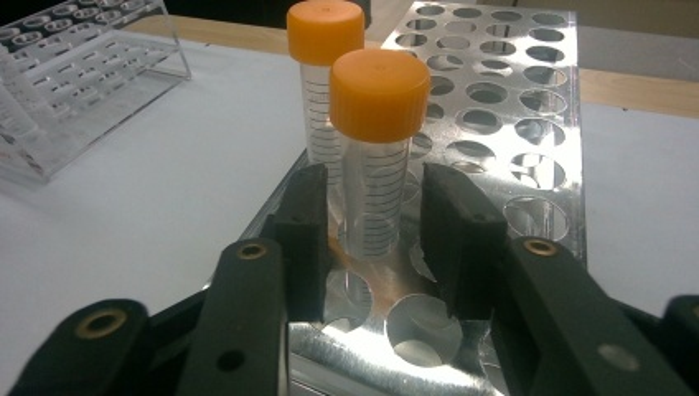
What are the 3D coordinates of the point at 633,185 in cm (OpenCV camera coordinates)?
(17.6, -0.7, 22.0)

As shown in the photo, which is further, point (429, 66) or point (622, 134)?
point (622, 134)

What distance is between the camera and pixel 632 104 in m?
0.308

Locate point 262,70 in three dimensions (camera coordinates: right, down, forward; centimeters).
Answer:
(-8.3, -12.3, 34.5)

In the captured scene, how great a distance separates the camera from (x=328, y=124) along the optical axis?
0.099m

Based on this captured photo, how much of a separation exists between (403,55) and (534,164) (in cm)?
8.5

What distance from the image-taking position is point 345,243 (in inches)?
3.99

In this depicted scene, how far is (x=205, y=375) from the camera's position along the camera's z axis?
1.75 inches

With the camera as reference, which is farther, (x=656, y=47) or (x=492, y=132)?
(x=656, y=47)

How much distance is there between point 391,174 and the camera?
7.6 centimetres

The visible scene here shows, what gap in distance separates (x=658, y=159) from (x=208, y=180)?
29.9 centimetres

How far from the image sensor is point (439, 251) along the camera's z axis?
0.279 ft

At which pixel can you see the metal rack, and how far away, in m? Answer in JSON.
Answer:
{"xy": [528, 124], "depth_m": 0.146}

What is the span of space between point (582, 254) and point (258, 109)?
10.35 inches

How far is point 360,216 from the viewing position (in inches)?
3.34

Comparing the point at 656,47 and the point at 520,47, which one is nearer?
the point at 520,47

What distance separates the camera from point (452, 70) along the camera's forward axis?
0.179 meters

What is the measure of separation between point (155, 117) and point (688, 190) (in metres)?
0.380

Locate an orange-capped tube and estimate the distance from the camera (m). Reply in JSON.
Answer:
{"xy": [375, 155], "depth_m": 0.070}
